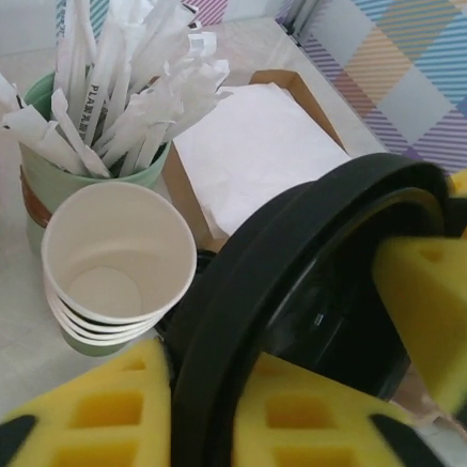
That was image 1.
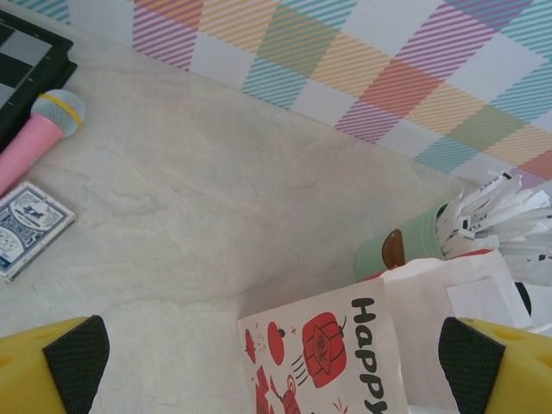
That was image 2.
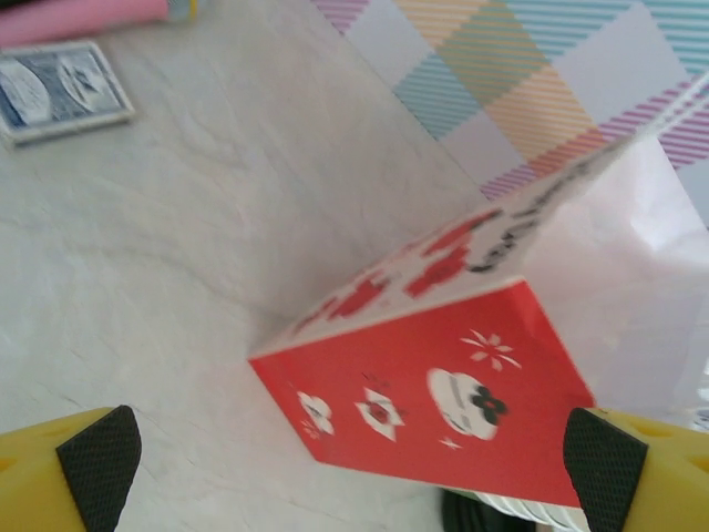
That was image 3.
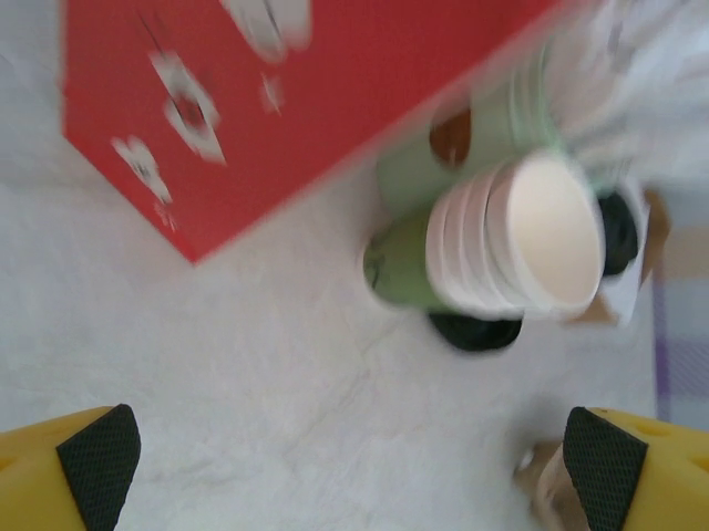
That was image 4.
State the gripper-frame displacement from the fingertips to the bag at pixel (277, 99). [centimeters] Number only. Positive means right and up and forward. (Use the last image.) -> [-2, 6, 7]
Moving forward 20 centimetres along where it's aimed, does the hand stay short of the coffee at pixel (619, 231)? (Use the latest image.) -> yes
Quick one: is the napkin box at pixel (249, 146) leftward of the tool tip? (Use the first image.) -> no
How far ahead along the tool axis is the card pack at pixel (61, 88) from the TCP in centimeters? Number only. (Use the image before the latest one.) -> 28
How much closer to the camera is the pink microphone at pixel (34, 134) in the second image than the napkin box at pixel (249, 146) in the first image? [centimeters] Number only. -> 10
